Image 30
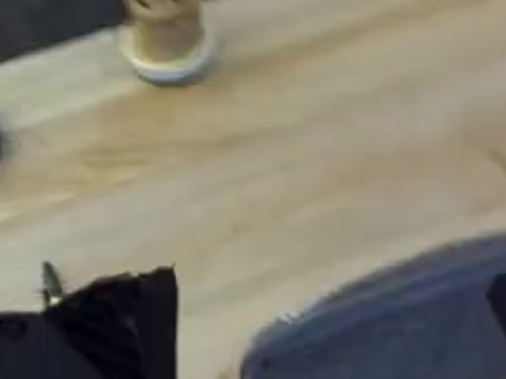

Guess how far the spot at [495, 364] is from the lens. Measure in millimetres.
About 416 mm.
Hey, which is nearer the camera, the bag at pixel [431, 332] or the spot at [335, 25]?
The bag at pixel [431, 332].
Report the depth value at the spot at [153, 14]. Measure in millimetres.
About 562 mm.
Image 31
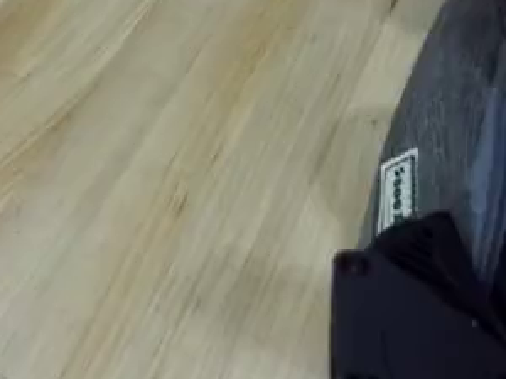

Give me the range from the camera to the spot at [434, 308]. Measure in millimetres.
About 143 mm.
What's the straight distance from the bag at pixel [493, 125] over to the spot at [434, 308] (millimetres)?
About 71 mm.
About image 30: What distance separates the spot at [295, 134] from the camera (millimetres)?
About 572 mm.
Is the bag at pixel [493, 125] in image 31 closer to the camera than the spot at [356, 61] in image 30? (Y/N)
Y.
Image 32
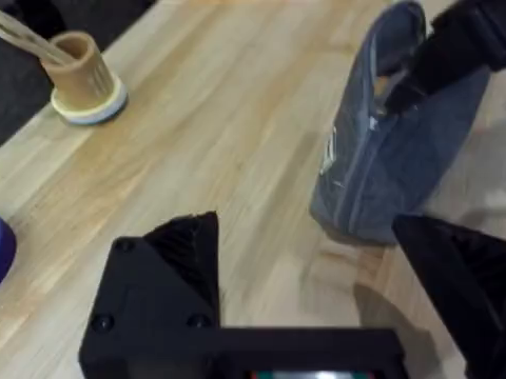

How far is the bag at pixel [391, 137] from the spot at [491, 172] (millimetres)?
About 146 mm.
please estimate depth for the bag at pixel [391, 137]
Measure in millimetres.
About 269 mm.
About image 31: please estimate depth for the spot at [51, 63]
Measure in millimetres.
About 358 mm.
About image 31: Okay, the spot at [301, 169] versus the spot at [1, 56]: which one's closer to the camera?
The spot at [301, 169].
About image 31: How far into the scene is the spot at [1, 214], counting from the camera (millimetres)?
About 307 mm.
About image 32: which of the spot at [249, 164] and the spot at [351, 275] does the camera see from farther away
The spot at [249, 164].
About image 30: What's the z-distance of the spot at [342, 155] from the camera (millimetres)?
About 557 mm.
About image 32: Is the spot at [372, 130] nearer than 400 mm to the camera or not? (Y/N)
Y.
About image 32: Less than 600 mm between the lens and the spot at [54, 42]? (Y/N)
Y.
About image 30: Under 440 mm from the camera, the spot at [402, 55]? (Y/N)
N.
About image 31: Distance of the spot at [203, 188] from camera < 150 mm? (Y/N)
N.
